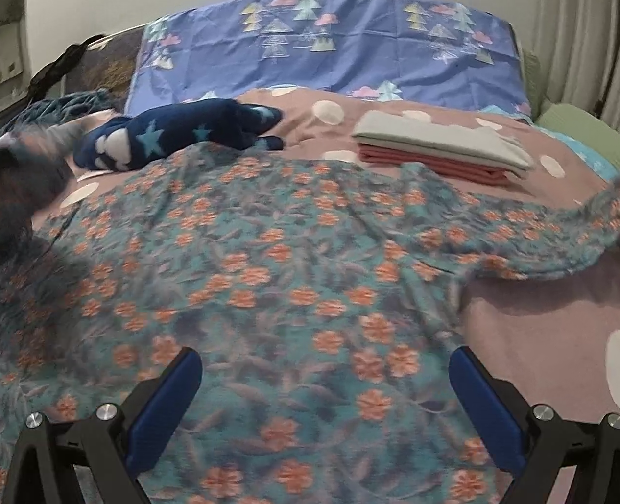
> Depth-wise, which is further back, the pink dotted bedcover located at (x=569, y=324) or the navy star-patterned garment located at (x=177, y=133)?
The navy star-patterned garment
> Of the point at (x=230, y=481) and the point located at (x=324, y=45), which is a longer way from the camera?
The point located at (x=324, y=45)
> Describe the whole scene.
A floral garment with a long sleeve is spread out on a bed with a pink, white-dotted cover. Behind it are a navy bundle with stars and a stack of folded cloths, with a blue tree-patterned fabric at the back. Two dark gripper fingers with blue pads reach in from the bottom corners.
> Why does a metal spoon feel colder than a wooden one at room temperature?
Metal conducts heat away from your hand faster than wood does.
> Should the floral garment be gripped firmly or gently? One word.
Gently
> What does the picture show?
A gripper is in front of a floral garment laid out on a bed, with other folded or bundled fabrics behind it.
